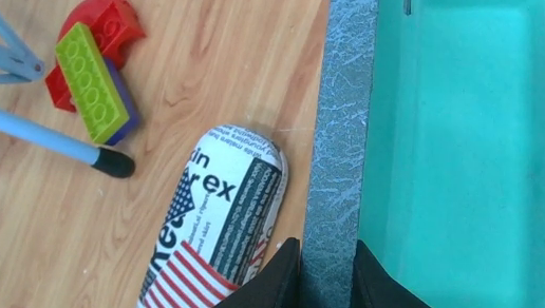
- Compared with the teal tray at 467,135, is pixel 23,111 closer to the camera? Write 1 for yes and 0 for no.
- 0
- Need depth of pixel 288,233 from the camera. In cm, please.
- Roughly 28.0 cm
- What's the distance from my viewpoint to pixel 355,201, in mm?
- Roughly 121 mm
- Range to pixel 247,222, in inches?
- Roughly 10.3 in
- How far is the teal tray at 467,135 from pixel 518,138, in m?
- Roughly 0.022 m
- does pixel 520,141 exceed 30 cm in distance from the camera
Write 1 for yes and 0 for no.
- 0
